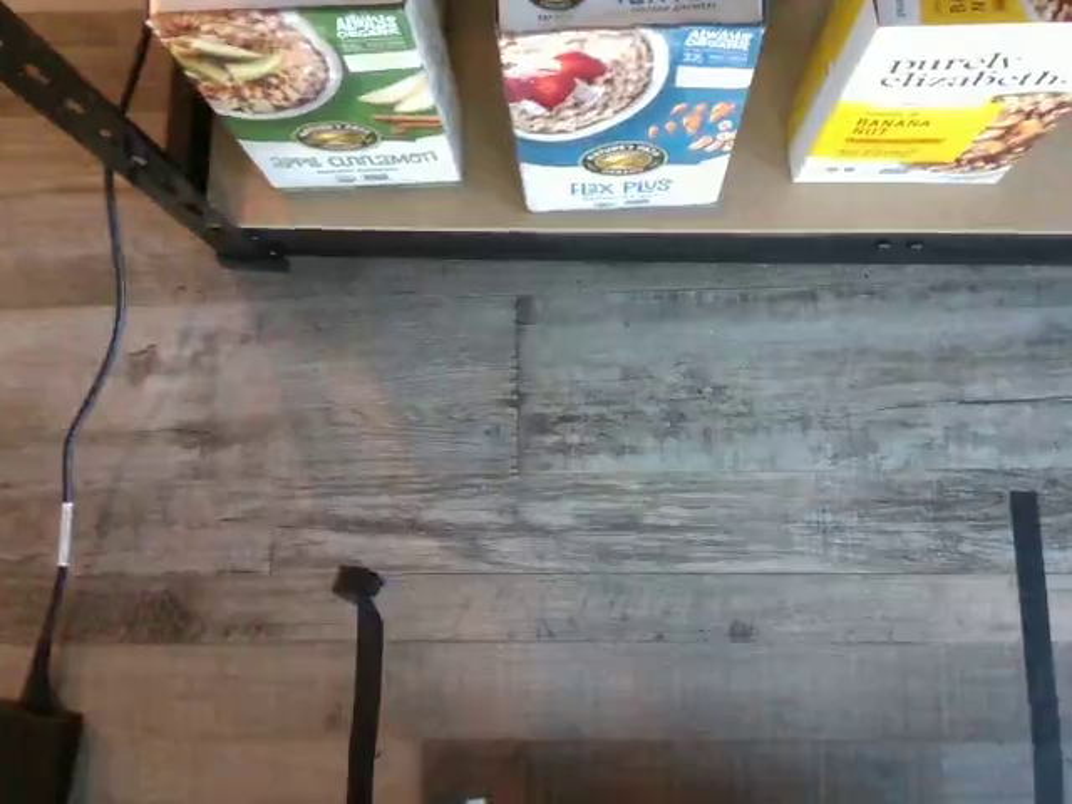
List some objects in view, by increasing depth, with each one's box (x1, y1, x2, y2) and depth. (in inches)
1. yellow and white box: [789, 0, 1072, 184], 20.6 in
2. blue cereal box: [499, 0, 764, 211], 20.7 in
3. green oatmeal box: [149, 0, 461, 189], 21.4 in
4. black metal shelf: [0, 2, 1072, 270], 22.9 in
5. black power adapter: [0, 25, 149, 804], 27.9 in

